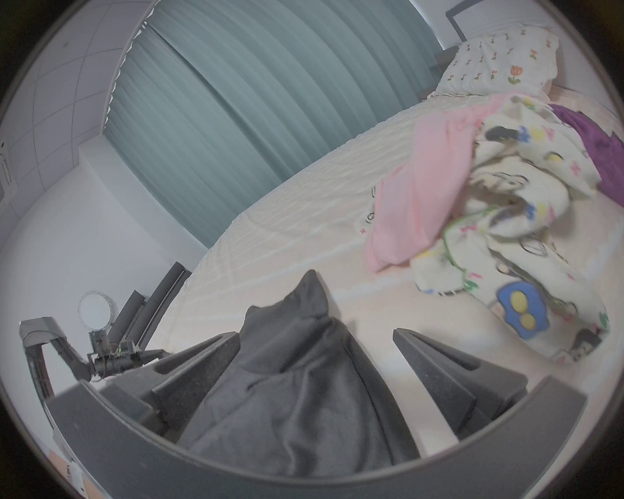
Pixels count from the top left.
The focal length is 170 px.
Tell me how far into the scene the surface at column 344, row 159 sits, measured from the camera. Answer: Approx. 59.0 cm.
Measured from the camera, is the surface at column 243, row 249 farther than the surface at column 235, row 197? Write 1 for yes and 0 for no. Answer: 0
At what distance from the camera does the surface at column 162, row 181 appear? Answer: Approx. 156.8 cm.
the depth at the surface at column 323, row 129? Answer: Approx. 109.4 cm.
Depth check: which is nearer the camera, the surface at column 228, row 243 or the surface at column 255, row 372? Answer: The surface at column 255, row 372.
